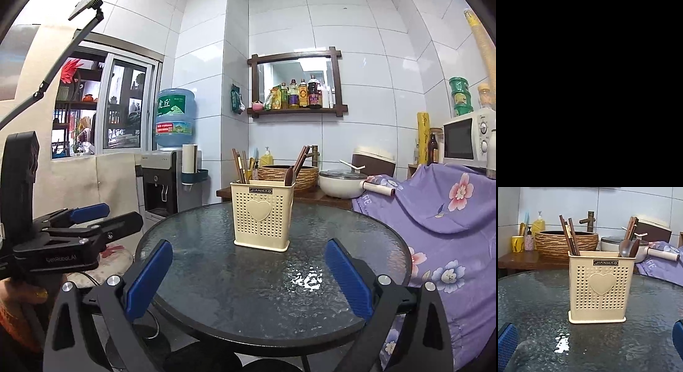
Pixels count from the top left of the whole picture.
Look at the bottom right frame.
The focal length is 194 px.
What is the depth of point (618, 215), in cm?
141.9
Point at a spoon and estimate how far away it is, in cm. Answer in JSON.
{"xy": [627, 243], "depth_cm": 45.1}
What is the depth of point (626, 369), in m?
0.287
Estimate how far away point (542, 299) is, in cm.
54.8
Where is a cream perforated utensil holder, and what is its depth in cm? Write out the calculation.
Location: (598, 288)
Edge pixels: (570, 287), (630, 287)
Apparent size = 630 - 570 = 60 px
Physical size ≈ 13.3 cm
Depth = focal length * physical size / apparent size = 194 * 13.3 / 60 = 43.0 cm
